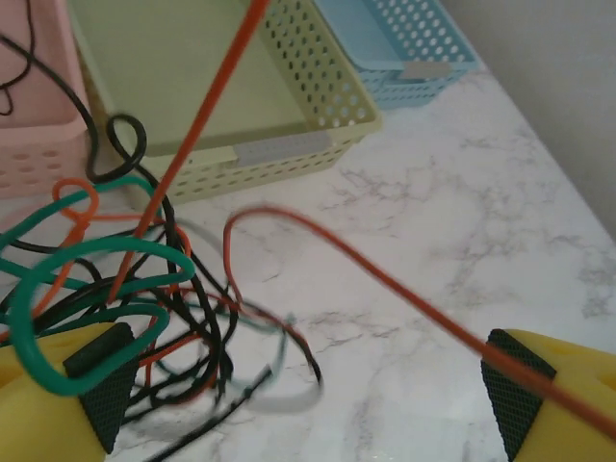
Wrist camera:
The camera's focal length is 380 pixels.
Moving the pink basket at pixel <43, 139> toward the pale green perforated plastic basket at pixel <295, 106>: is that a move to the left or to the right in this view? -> right
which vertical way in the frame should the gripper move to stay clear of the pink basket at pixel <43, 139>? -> down
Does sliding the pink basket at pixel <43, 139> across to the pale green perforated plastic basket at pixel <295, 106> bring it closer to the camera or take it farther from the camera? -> farther
